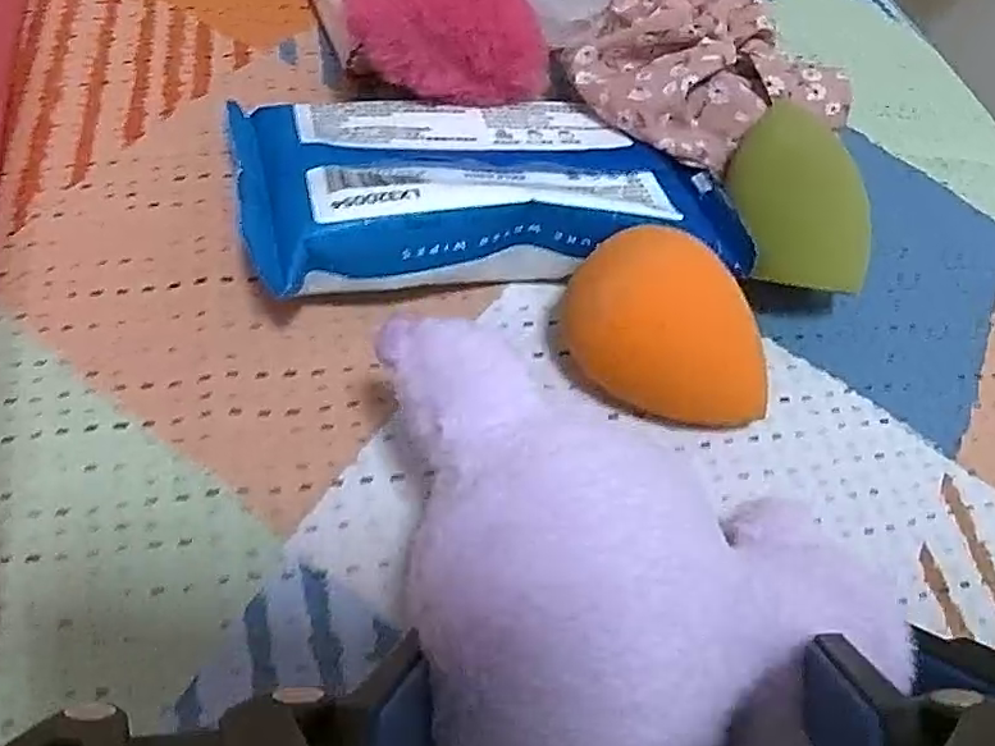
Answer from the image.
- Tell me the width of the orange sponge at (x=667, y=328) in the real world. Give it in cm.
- Just about 5 centimetres.
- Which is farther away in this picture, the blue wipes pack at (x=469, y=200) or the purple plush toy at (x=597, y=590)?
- The blue wipes pack.
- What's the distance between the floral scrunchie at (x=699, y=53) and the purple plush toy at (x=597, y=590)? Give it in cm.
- About 18 centimetres.
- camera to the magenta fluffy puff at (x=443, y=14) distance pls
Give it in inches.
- Its depth is about 9 inches.
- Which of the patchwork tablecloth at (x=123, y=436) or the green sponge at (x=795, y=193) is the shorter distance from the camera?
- I'd say the patchwork tablecloth.
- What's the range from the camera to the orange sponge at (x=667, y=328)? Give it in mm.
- Around 212 millimetres.
